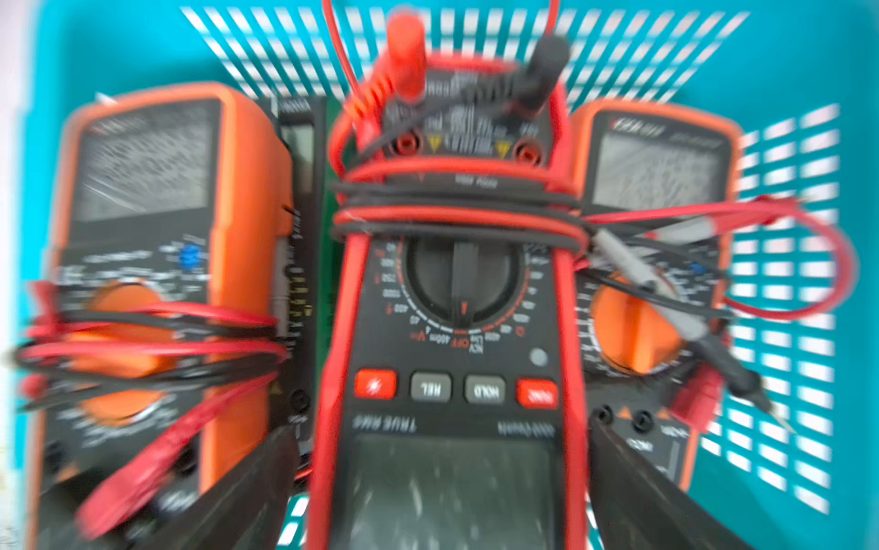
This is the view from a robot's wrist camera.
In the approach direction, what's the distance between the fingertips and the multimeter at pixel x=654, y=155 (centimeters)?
8.3 centimeters.
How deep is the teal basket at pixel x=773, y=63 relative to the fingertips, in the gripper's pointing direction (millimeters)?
103 millimeters.
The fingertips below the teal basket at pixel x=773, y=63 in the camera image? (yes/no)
Yes.
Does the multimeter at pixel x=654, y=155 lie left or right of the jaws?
Right.
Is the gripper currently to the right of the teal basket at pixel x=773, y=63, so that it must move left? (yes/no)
No.
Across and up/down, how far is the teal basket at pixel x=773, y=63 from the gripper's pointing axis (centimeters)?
15.3 centimeters to the right, 10.4 centimeters up.
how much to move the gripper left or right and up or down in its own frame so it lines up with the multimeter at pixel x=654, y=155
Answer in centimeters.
9.8 centimeters to the right, 7.0 centimeters up.
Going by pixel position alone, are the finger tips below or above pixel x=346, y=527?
Above.
